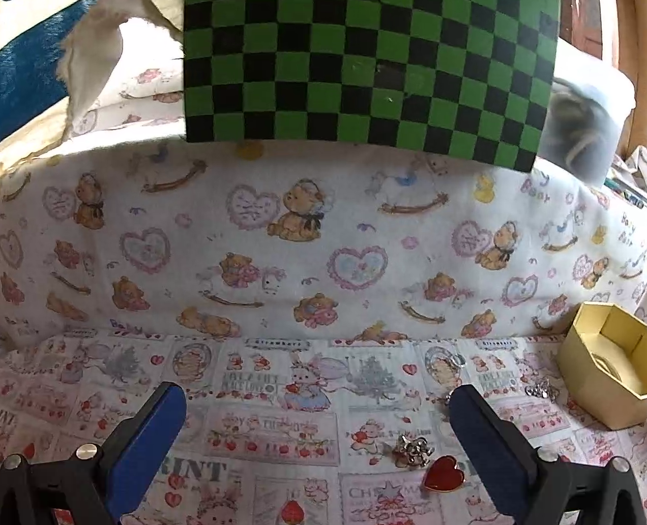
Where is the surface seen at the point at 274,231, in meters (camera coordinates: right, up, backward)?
(-0.027, 0.018, -0.173)

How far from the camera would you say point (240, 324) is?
0.21 meters

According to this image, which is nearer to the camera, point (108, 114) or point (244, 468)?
point (244, 468)

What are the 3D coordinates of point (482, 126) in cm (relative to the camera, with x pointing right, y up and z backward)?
(7.5, 6.7, -12.5)

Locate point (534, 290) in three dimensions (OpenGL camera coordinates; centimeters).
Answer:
(17.1, -1.8, -21.0)

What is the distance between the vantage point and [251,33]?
0.10 metres

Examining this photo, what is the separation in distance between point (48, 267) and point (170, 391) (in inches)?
7.07

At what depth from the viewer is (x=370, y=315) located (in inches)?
8.38

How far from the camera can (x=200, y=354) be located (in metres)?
0.20

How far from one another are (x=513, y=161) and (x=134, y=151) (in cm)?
20.2

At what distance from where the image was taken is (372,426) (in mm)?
162

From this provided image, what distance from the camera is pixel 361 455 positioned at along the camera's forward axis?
0.474ft

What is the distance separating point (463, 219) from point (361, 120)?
9.2 cm

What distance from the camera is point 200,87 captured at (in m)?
0.11

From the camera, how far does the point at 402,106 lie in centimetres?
12.1

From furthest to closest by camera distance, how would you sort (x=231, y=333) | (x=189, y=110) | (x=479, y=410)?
(x=231, y=333), (x=189, y=110), (x=479, y=410)

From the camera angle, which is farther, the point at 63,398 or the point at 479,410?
the point at 63,398

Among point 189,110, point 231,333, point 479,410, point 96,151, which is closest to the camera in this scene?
point 479,410

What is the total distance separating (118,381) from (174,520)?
0.10 meters

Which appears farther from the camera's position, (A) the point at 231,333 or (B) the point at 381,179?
(A) the point at 231,333

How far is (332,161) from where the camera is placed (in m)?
0.15

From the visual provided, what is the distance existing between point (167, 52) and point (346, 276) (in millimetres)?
259
